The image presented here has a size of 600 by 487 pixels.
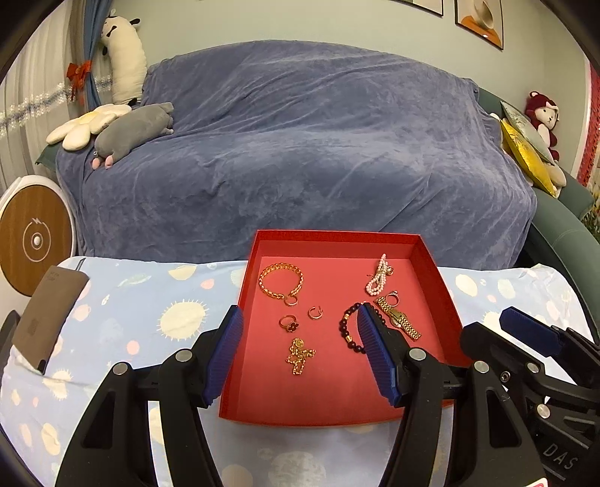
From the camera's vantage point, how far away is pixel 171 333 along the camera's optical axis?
0.781ft

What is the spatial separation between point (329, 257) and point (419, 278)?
0.139 metres

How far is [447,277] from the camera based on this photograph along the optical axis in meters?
0.322

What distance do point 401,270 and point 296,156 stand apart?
500mm

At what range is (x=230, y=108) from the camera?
89.2cm

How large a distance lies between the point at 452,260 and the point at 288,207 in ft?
2.108

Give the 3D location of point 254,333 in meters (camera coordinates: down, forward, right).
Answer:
(0.093, 0.251, -0.054)

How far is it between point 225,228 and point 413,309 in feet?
2.089

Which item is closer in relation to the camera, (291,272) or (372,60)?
(291,272)

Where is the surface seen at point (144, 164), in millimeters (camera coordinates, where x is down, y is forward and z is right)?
(-319, 661, -572)

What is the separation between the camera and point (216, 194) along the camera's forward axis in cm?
68.7

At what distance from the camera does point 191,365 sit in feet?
0.223

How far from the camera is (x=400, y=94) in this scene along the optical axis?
88.2cm

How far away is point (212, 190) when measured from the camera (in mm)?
680

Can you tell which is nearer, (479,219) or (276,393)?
(276,393)

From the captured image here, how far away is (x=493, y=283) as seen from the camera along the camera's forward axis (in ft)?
1.013

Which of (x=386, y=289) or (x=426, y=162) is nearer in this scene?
(x=386, y=289)

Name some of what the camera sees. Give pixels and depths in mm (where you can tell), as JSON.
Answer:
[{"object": "dark bead bracelet", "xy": [344, 331]}, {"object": "gold chain bracelet", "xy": [280, 284]}, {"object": "gold watch", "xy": [399, 323], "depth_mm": 255}, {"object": "red tray", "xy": [431, 270], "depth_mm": 277}, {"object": "blue-grey cover", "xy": [300, 149], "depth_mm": 689}, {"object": "pearl strand", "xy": [378, 279]}]
